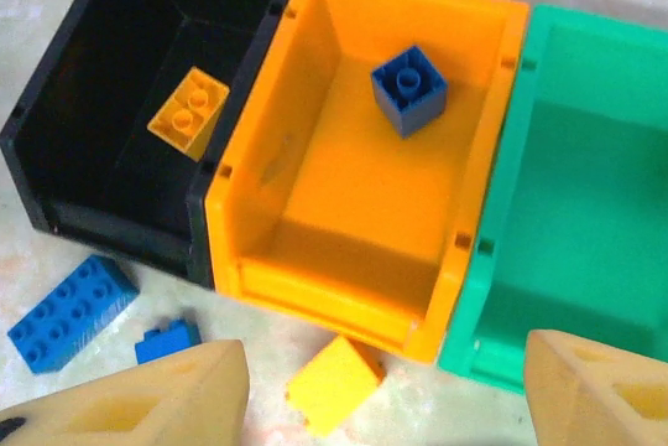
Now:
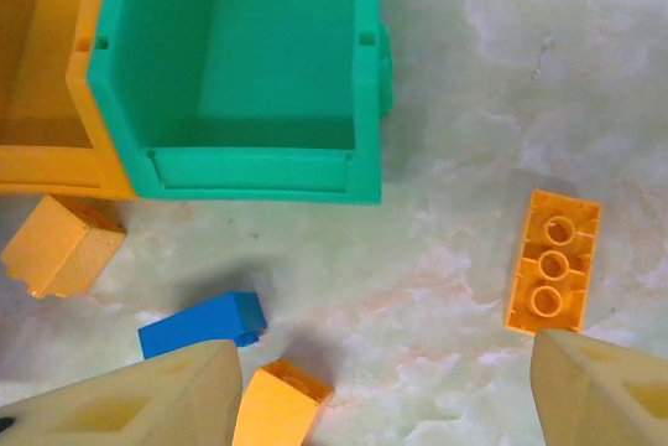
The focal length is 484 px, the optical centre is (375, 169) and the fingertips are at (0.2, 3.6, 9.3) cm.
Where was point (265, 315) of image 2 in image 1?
out of view
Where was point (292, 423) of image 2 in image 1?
out of view
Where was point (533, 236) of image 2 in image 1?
out of view
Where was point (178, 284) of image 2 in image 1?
out of view
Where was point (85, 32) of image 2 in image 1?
[467, 225]
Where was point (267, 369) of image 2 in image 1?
out of view
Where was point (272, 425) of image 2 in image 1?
out of view
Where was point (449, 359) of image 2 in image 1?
out of view
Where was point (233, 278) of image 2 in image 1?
out of view
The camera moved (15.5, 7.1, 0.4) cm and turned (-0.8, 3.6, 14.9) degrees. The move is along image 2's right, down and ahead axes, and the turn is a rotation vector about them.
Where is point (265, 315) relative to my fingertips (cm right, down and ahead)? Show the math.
Match in image 1: out of view, so can't triangulate
Estimated depth ≈ 24.5 cm
Right of the camera = (x − centre x) × depth / focal length = (265 − 375) × 24.5 / 484 = -5.6 cm
Down from the camera = (y − centre y) × depth / focal length = (315 − 169) × 24.5 / 484 = 7.4 cm
From the fingertips = (right, down, depth) − fingertips = (-5.6, 7.4, 24.5) − (0.2, 3.6, 9.3) = (-5.8, 3.8, 15.2) cm
Would closing now pinch that exact spot? no
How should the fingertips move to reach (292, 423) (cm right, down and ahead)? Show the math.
Match in image 1: out of view, so can't triangulate
Estimated depth ≈ 20.2 cm
Right of the camera = (x − centre x) × depth / focal length = (292 − 375) × 20.2 / 484 = -3.5 cm
Down from the camera = (y − centre y) × depth / focal length = (423 − 169) × 20.2 / 484 = 10.6 cm
From the fingertips = (right, down, depth) − fingertips = (-3.5, 10.6, 20.2) − (0.2, 3.6, 9.3) = (-3.7, 7.0, 10.9) cm
Would closing now pinch that exact spot? no
